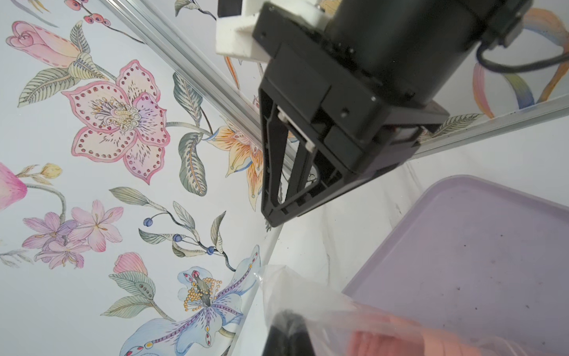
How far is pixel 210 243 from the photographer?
44.5 centimetres

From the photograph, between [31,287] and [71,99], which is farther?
[71,99]

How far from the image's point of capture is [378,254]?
0.919ft

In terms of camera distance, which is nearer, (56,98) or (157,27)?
(56,98)

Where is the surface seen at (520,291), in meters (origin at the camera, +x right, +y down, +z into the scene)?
(0.167, 0.075, 0.182)

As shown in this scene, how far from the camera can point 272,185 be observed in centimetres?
14.5

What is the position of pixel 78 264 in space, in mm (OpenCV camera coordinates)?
(-258, 103, 338)

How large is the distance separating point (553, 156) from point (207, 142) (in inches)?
17.80

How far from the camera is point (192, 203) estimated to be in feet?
1.45

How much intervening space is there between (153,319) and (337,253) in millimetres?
269

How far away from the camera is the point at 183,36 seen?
452 millimetres

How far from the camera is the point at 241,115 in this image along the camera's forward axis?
1.650 feet

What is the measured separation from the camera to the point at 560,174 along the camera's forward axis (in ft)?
0.68

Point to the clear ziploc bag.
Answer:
(345, 318)

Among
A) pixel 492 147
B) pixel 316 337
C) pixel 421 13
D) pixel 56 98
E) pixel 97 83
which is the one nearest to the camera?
pixel 421 13

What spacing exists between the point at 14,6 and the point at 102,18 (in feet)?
0.32

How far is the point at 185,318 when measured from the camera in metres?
0.40

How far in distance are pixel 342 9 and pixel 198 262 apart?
1.328 feet
